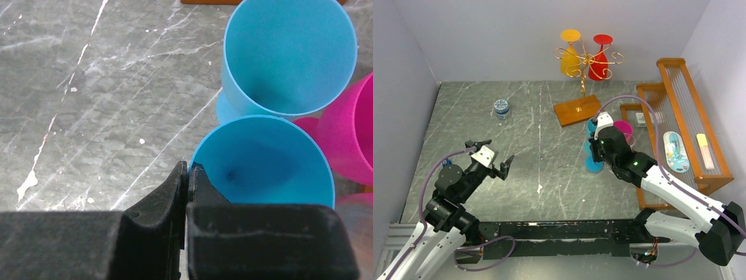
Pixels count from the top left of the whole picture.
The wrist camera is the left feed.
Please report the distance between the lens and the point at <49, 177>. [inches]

Approx. 12.6 in.

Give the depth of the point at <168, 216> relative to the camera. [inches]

Approx. 3.0 in.

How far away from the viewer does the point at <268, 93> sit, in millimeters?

Approx. 255 mm.

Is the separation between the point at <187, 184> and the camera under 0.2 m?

Yes.

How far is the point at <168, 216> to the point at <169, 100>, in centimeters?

Approx. 25.6 cm.

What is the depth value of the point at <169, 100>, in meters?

Approx. 0.320 m.

